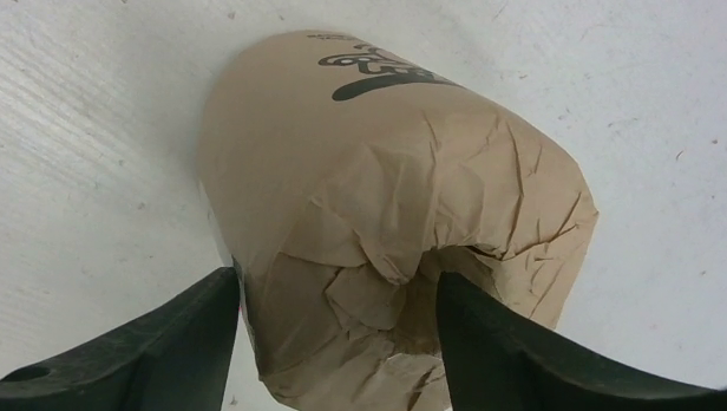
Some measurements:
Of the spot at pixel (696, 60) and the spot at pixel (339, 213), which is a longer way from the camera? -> The spot at pixel (696, 60).
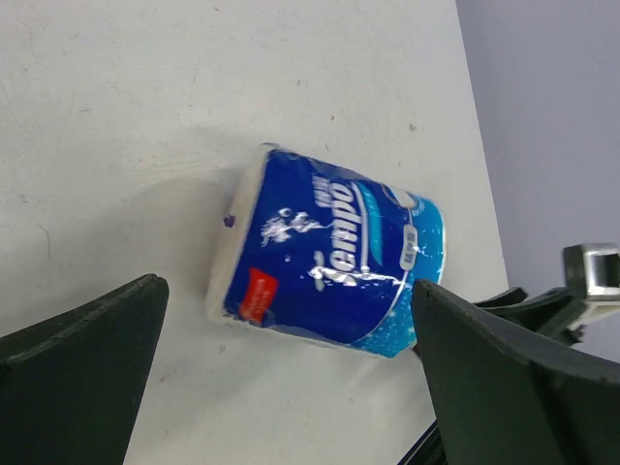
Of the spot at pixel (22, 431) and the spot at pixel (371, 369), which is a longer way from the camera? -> The spot at pixel (371, 369).
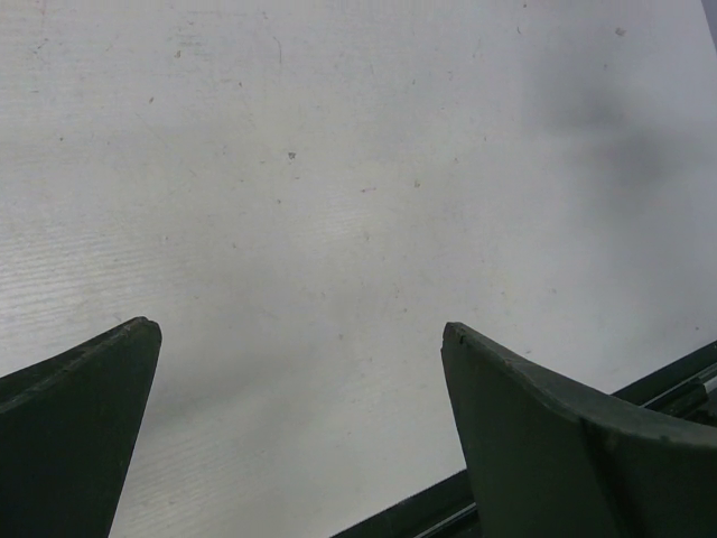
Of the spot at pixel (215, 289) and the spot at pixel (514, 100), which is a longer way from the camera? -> The spot at pixel (514, 100).
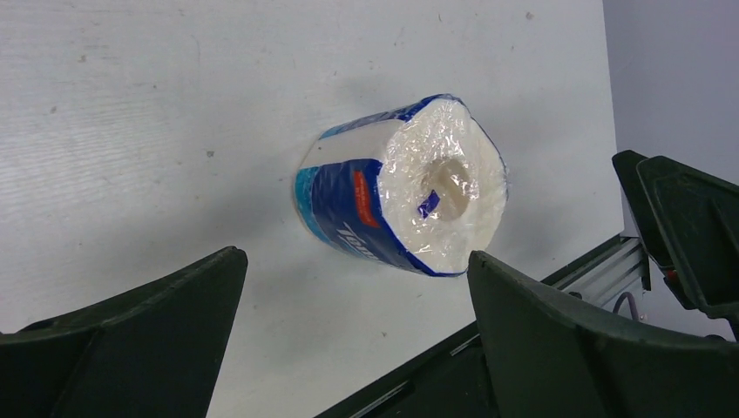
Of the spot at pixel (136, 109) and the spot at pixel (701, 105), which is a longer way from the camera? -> The spot at pixel (701, 105).
